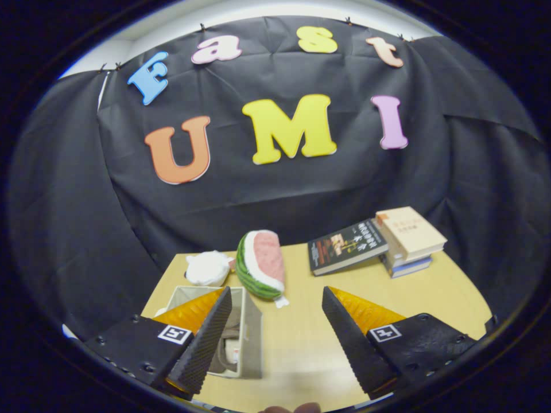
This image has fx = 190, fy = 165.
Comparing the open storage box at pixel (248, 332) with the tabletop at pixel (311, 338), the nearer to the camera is the open storage box.
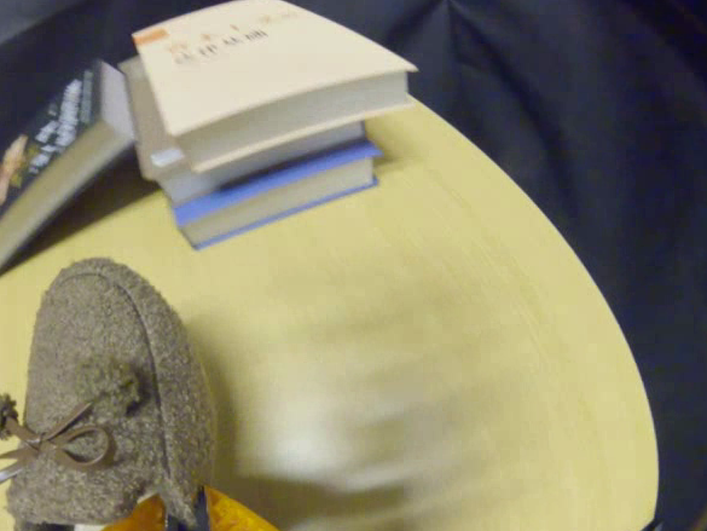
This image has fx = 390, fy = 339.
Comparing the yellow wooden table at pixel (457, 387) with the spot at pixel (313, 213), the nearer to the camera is the yellow wooden table at pixel (457, 387).
